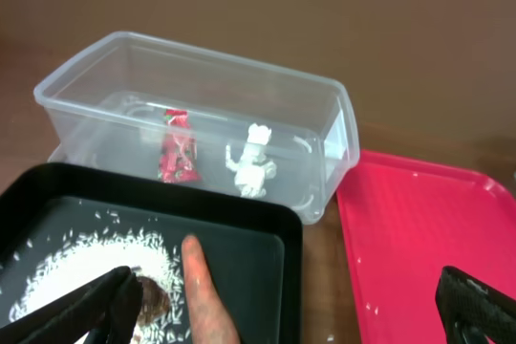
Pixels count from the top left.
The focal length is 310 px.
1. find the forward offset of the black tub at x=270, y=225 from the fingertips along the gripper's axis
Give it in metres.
about 0.213 metres
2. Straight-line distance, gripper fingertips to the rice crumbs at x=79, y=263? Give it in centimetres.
about 26.4 centimetres
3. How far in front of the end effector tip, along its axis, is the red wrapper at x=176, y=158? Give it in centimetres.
about 21.7 centimetres
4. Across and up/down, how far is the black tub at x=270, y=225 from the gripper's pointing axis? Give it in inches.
left 0.8 inches, then down 5.2 inches
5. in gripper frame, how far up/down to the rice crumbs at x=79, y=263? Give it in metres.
down 0.121 metres
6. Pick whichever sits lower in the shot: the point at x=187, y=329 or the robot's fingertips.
the point at x=187, y=329
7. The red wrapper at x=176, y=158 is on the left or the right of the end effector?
left
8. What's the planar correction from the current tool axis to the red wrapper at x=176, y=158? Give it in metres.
left 0.114 metres, then down 0.052 metres
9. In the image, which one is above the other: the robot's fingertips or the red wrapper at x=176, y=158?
the red wrapper at x=176, y=158
